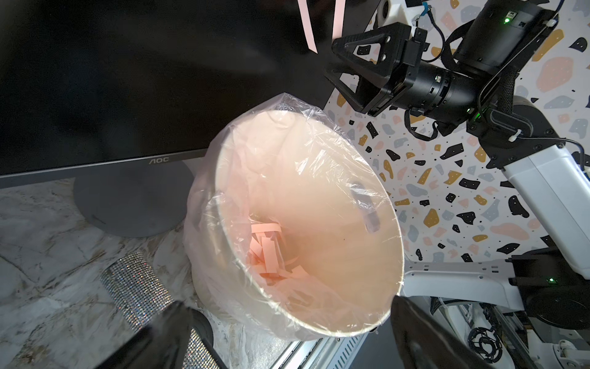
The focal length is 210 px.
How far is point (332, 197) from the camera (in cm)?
34.0
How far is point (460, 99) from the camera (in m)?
0.268
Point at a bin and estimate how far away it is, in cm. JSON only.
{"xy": [395, 224], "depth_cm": 30.3}
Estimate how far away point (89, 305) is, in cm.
31.3
